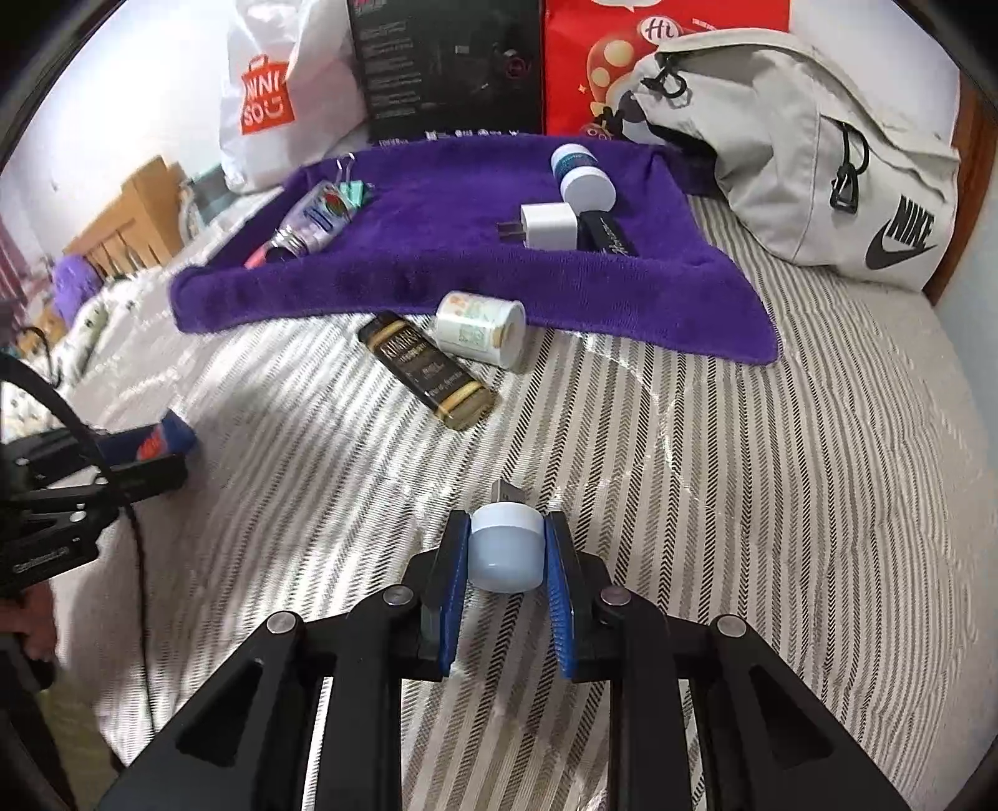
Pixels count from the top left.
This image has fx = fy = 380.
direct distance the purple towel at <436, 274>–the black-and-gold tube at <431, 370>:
1.9 inches
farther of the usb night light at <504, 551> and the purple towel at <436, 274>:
the purple towel
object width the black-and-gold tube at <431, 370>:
0.8 inches
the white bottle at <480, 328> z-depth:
5.9 inches
